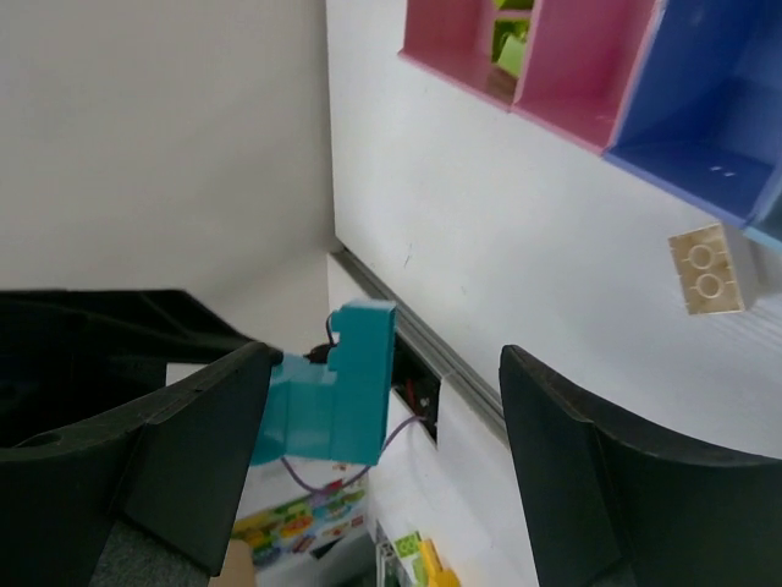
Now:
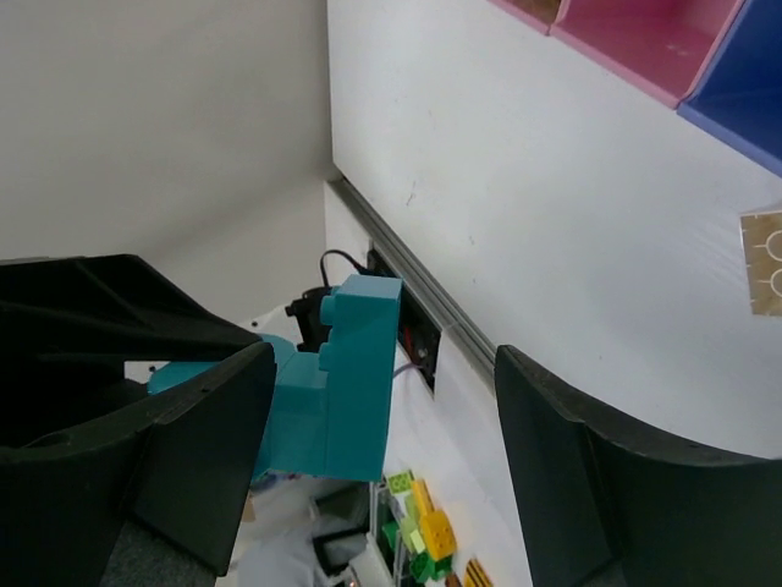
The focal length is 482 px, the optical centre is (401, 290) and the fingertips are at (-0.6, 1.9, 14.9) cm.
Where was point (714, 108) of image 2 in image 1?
[628, 153]
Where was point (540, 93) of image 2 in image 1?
[509, 160]
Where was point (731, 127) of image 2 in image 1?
[642, 166]
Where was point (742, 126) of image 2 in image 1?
[650, 164]
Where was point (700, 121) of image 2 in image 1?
[621, 164]
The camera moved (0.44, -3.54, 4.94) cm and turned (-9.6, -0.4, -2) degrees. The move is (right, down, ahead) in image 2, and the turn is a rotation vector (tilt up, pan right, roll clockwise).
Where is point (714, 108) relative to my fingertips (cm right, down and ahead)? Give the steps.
In image 1: (628, 153)
Lens distortion: small
Without the rotation = (628, 153) rotated by (9.6, 0.4, 2) degrees = (653, 69)
Shift in x = 653 - 714 = -61 px
Pixels from centre = 653 - 401 = 252 px
Depth = (focal length * move right - pixels from centre * move ahead) / shift = (482 * 0.44 - 252 * 4.94) / (-61) = (212.08 - 1244.88) / (-61) = -1032.8 / (-61) = 16.9 cm
Right of the camera ≈ 11.1 cm
Down from the camera ≈ -6.5 cm
From the fingertips = (right, down, depth) - fingertips = (11.1, -6.5, 16.9) - (-0.6, 1.9, 14.9) = (11.7, -8.4, 2.0) cm
Would closing now pinch that exact spot? no
